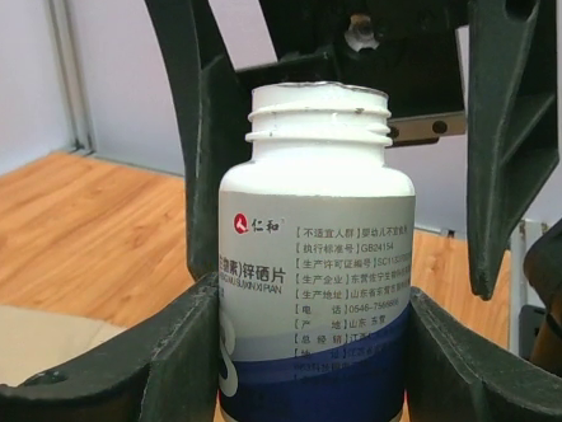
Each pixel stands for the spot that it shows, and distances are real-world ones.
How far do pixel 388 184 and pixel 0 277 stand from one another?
0.54 m

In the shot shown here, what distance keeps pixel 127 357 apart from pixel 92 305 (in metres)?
0.45

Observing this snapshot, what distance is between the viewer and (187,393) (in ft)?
0.33

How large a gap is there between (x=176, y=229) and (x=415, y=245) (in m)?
0.30

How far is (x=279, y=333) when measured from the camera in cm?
10.9

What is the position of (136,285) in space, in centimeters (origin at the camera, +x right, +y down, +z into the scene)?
(-15.0, 7.8, 52.8)

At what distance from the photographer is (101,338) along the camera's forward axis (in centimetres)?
41.4

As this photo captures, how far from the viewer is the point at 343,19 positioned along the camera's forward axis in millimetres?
193

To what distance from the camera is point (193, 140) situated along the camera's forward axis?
0.18 m

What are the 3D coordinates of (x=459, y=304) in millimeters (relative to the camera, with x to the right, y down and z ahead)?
(187, 98, 505)

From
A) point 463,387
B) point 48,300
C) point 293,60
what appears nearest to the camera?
point 463,387

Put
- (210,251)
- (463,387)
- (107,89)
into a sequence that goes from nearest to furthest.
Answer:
1. (463,387)
2. (210,251)
3. (107,89)

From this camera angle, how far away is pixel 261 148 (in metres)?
0.12

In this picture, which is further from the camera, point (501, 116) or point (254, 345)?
point (501, 116)

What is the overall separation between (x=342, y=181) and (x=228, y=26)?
2.223 ft

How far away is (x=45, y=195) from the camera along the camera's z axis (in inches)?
27.64

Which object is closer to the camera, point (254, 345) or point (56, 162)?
point (254, 345)

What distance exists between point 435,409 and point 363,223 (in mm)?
41

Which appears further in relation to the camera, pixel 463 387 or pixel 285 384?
pixel 285 384

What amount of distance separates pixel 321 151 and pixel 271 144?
12 mm

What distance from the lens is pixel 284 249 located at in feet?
0.35

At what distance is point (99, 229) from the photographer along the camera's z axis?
0.62 metres

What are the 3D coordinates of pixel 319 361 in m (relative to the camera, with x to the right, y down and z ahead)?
(0.009, 0.033, 0.108)
